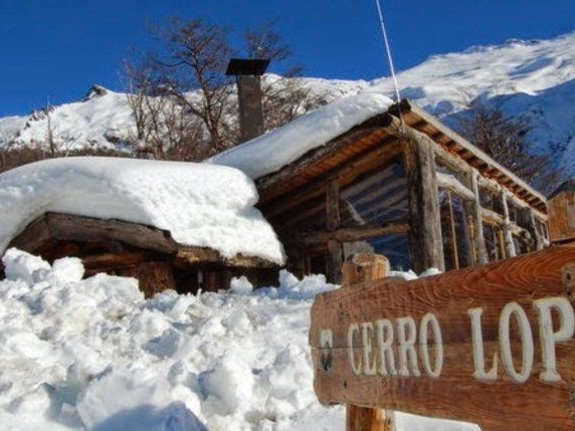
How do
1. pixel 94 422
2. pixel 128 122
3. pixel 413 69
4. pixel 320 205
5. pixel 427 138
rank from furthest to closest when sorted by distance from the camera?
1. pixel 413 69
2. pixel 128 122
3. pixel 320 205
4. pixel 427 138
5. pixel 94 422

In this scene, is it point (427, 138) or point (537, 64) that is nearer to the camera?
point (427, 138)

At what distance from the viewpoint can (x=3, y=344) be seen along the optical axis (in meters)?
3.86

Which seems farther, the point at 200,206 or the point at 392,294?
the point at 200,206

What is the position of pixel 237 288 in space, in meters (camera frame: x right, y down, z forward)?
(-0.52, 0.76, 6.78)

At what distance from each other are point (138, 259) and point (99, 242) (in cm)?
61

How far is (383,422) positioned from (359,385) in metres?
0.38

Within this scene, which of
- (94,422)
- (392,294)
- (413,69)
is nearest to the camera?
(392,294)

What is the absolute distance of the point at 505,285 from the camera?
1.65 meters

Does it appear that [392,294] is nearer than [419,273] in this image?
Yes

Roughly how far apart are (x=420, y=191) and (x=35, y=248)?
5.18m

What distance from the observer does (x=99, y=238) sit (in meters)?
7.94

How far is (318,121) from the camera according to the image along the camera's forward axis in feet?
30.6

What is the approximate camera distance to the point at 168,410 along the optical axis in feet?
10.4

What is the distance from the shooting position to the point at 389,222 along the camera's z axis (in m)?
9.74

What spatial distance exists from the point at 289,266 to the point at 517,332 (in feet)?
33.4

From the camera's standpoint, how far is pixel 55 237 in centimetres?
797

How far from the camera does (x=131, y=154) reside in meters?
24.1

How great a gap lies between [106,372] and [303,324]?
218 centimetres

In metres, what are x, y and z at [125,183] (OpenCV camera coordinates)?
(-1.92, -0.38, 7.72)

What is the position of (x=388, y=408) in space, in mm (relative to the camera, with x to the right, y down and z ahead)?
(337, 644, 2180)

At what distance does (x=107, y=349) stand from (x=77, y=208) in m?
3.98

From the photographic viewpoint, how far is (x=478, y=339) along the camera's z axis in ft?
5.67
